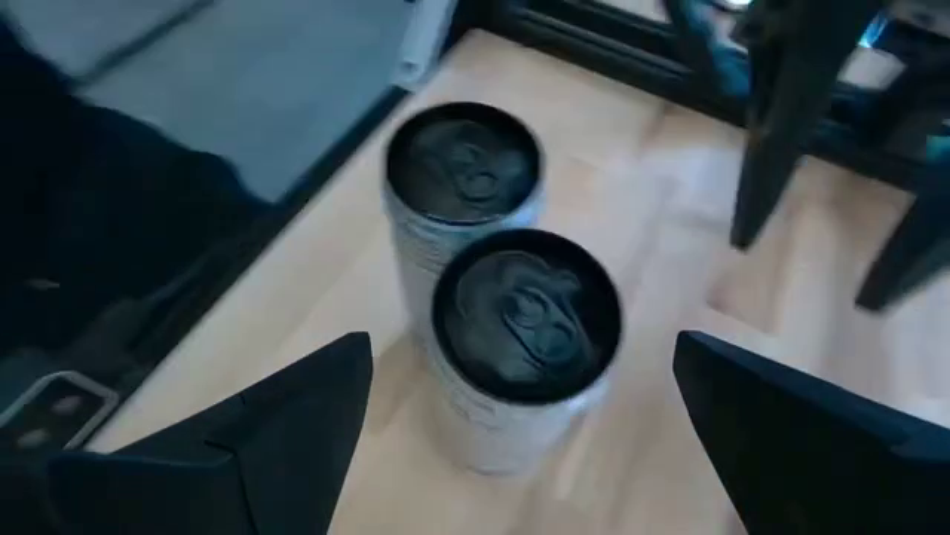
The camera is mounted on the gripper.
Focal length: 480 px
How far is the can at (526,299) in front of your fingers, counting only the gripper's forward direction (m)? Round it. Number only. 0.03
